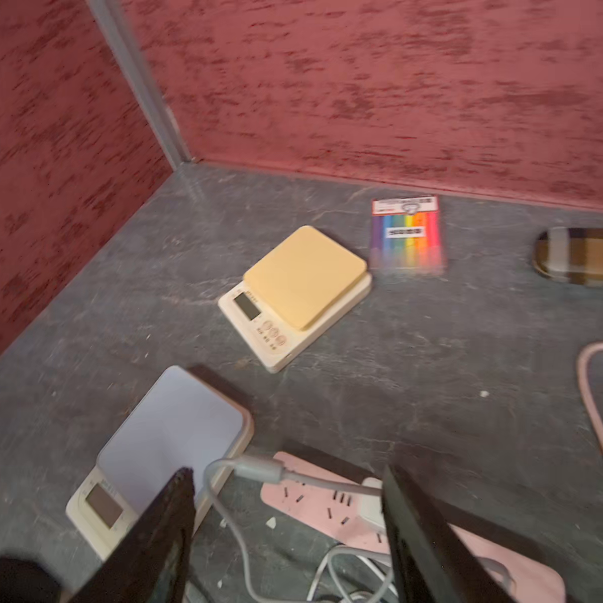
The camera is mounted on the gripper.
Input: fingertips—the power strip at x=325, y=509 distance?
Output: 235 mm.
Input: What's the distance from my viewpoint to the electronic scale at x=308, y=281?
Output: 436 mm.
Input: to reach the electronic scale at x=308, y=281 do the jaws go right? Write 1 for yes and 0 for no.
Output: 1
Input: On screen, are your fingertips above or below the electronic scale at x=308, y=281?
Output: Below.
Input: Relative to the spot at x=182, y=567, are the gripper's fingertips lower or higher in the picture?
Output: Higher.
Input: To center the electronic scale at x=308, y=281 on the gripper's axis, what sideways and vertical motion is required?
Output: Right: 28 mm, down: 92 mm.
